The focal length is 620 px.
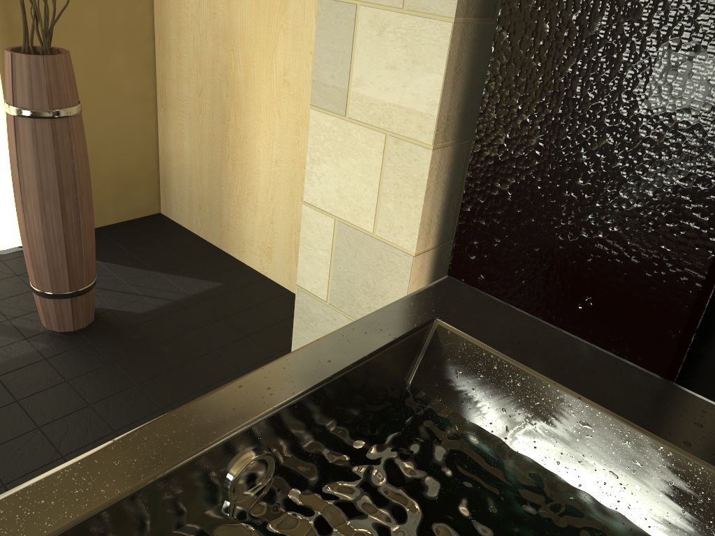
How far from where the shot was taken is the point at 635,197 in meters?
1.30

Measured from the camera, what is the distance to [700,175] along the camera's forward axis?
3.95 ft

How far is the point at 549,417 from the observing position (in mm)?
1023

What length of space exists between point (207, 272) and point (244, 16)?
1.09 metres

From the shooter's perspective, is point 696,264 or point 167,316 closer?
point 696,264

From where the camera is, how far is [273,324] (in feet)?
8.04

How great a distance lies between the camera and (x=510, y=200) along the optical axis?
1.50 m

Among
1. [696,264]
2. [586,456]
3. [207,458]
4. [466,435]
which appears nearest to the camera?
[207,458]

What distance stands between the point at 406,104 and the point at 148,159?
1909 millimetres

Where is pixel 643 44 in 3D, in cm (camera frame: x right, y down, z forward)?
(56, -42, 121)

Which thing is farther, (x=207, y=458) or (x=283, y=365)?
(x=283, y=365)

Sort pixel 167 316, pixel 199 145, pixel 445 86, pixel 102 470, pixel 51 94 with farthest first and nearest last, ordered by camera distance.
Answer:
pixel 199 145 > pixel 167 316 > pixel 51 94 > pixel 445 86 > pixel 102 470

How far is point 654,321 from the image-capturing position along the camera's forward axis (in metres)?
1.34

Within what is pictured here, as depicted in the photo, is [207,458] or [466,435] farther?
[466,435]

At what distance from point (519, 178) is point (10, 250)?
2321 millimetres

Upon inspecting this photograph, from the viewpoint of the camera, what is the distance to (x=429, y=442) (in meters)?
1.04

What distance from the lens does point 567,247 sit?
1.43m

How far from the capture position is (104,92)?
111 inches

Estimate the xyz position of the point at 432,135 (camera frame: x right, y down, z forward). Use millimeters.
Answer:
(192, -315, 1585)

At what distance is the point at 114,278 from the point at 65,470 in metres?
2.01

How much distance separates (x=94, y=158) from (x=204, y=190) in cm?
52

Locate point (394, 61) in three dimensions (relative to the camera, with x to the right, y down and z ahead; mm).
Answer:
(97, -511, 1603)

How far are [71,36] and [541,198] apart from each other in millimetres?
2170
